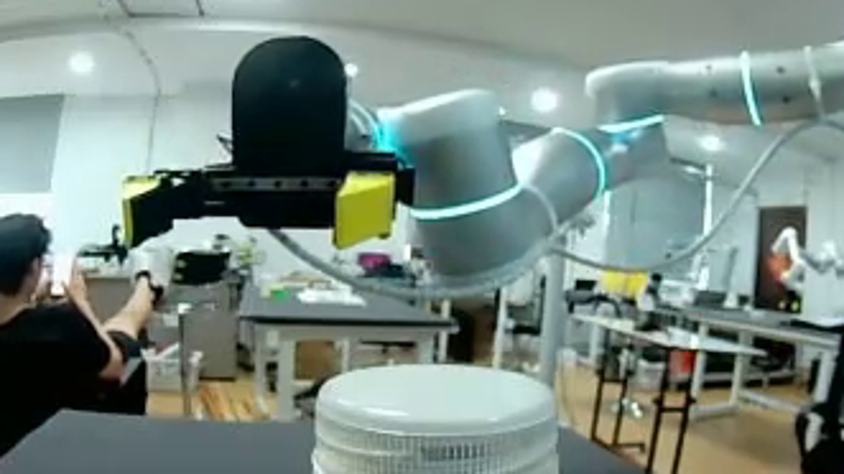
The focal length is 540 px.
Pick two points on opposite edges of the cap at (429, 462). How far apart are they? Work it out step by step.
Real size ≈ 4.3 cm
Edges: (312, 462), (557, 462)
Size in the image = 557 - 312 = 245 px
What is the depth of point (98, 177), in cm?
462.5
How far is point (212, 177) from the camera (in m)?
0.300
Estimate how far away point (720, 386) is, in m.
4.433
